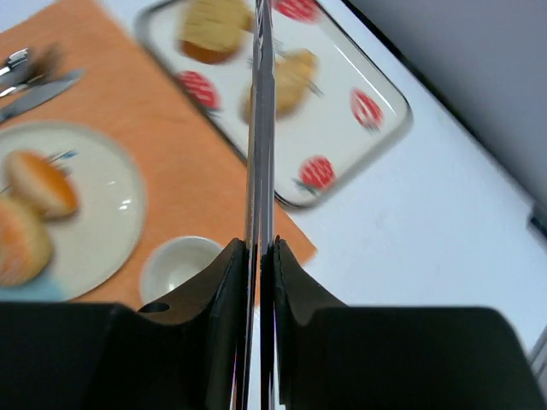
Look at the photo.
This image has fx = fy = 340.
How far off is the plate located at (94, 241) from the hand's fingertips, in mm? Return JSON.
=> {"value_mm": 293}
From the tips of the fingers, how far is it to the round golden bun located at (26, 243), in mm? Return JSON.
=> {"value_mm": 280}
